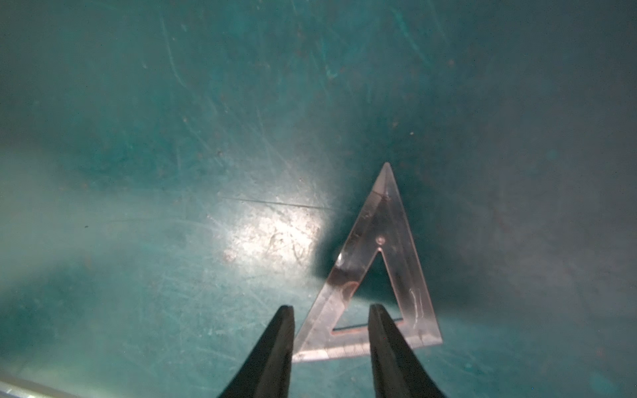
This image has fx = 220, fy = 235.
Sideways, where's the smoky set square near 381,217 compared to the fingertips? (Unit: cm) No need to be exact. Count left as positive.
-3
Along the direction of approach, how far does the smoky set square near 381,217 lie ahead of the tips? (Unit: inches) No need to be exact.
1
